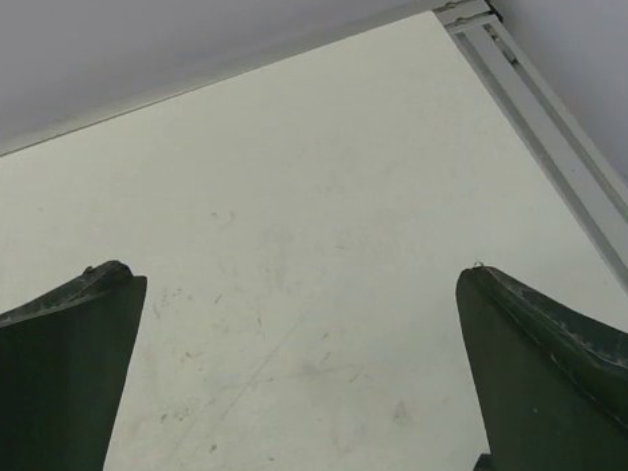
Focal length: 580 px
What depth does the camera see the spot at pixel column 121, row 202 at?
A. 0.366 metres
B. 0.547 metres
B
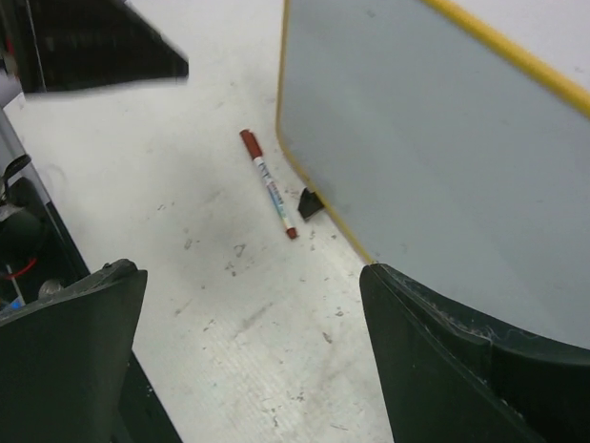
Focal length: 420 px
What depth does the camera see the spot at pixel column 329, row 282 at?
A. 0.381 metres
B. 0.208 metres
A
